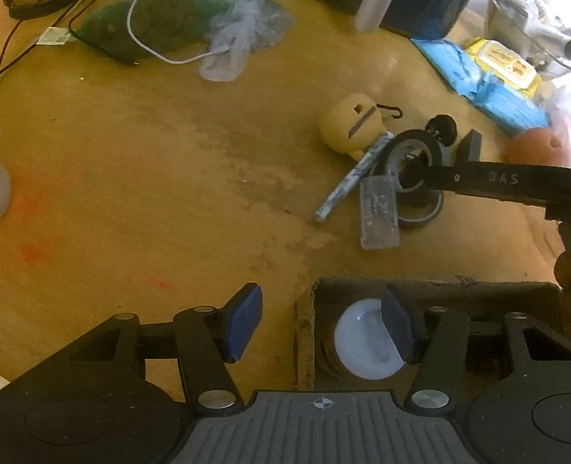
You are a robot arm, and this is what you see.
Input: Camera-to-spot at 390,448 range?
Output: around 46 millimetres
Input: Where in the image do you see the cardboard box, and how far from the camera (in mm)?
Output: 423,289, 244 millimetres
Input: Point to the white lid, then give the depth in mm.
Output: 365,340, 219 millimetres
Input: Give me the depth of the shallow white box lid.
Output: not visible
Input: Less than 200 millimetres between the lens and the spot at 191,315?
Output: yes
